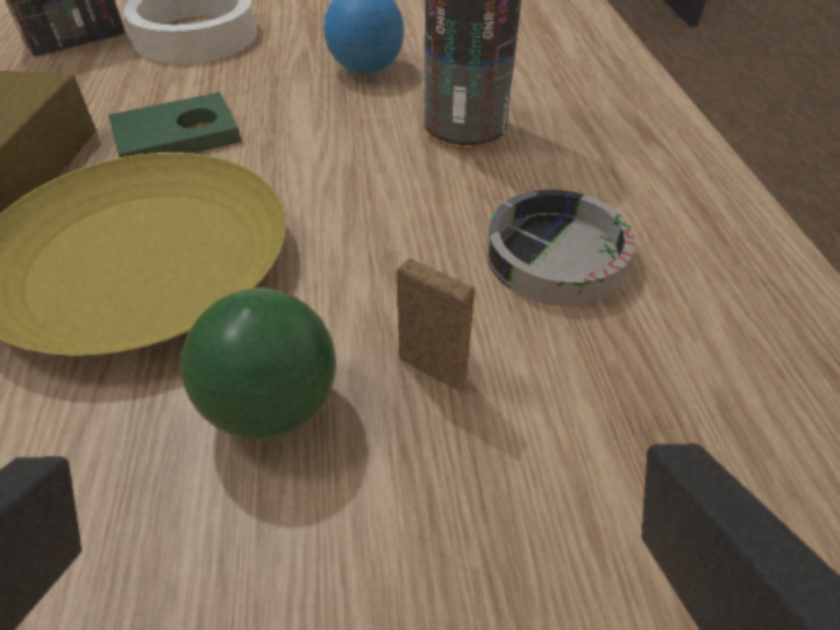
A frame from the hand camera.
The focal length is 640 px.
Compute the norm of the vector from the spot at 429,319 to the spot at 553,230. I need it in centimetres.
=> 12.0 cm.
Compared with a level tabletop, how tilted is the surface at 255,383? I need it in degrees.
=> 53 degrees.
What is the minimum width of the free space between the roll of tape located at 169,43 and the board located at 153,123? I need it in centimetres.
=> 7.1 cm.
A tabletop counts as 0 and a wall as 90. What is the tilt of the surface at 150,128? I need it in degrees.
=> 0 degrees.
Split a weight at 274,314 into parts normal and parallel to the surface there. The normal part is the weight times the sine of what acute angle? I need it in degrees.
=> 69 degrees.
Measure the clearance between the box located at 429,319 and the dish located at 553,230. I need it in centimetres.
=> 5.7 cm.
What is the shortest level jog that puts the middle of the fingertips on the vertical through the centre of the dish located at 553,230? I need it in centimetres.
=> 20.4 cm.
